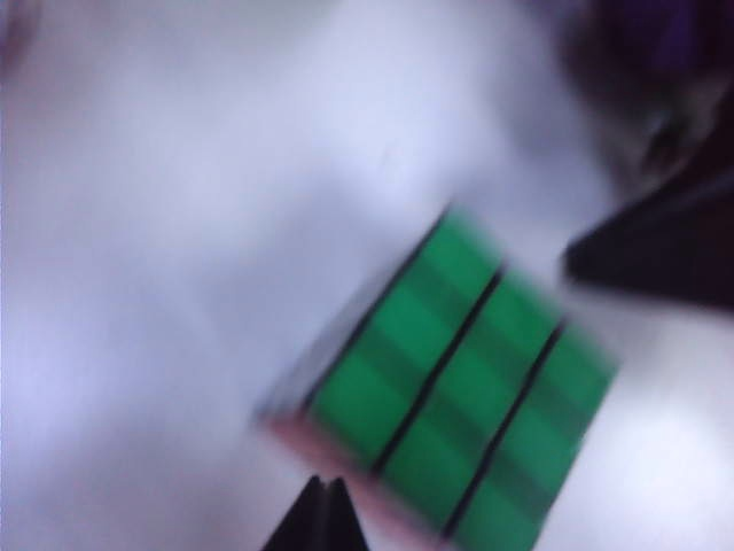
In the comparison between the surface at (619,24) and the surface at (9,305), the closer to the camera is the surface at (9,305).
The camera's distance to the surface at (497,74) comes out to 0.221 metres.
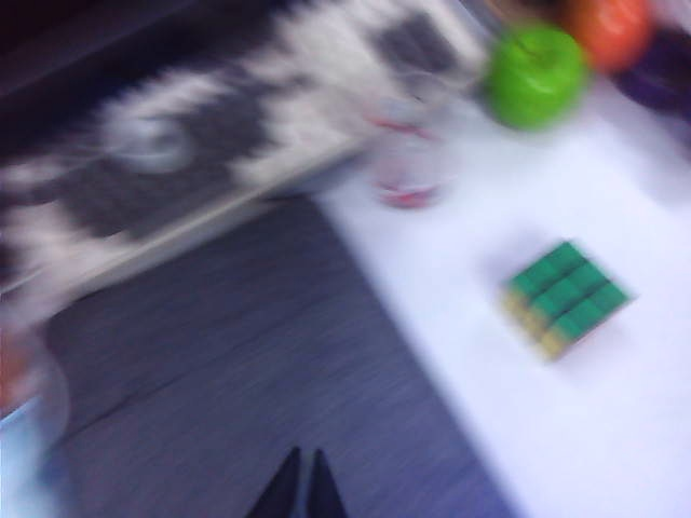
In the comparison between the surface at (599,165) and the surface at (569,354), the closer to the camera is the surface at (569,354).
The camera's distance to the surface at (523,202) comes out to 0.417 metres.
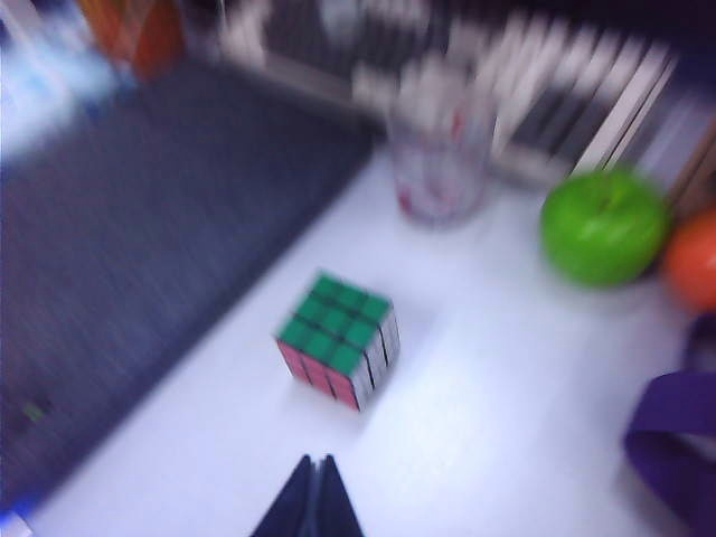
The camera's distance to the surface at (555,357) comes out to 0.356 metres.
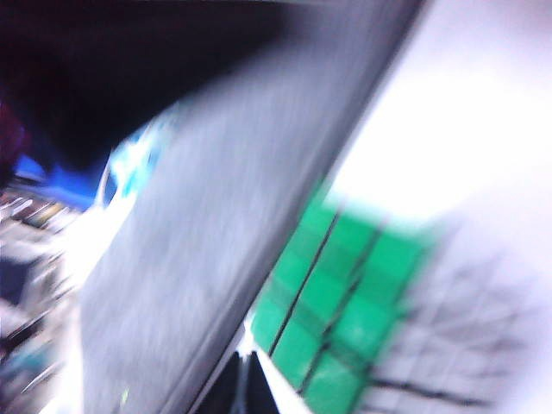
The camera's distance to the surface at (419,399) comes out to 0.145 metres.
